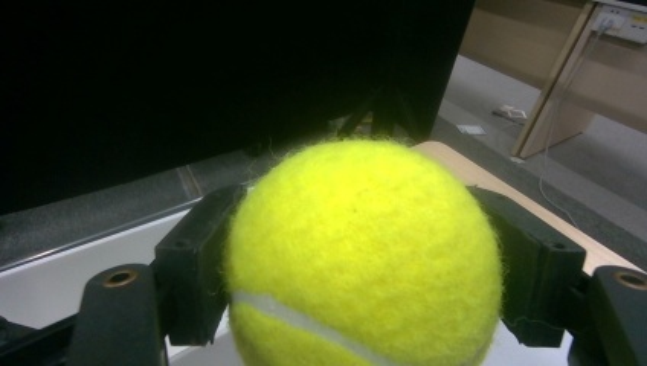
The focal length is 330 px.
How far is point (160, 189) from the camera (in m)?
1.31
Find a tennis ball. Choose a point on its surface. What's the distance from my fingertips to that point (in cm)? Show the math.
Where the fingertips would meet: pixel (349, 202), depth ≈ 11.2 cm
Tennis ball: pixel (362, 263), depth ≈ 5.9 cm
Forward = object depth − fingertip depth = 5.9 − 11.2 = -5.3 cm
Right of the fingertips ≈ -0.2 cm
Down from the fingertips ≈ 0.8 cm
Straight-line distance = √(forward² + right² + down²) = √((-5.3)² + (-0.2)² + 0.8²) = 5.4 cm
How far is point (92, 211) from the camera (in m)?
1.21
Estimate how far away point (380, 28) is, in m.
1.27
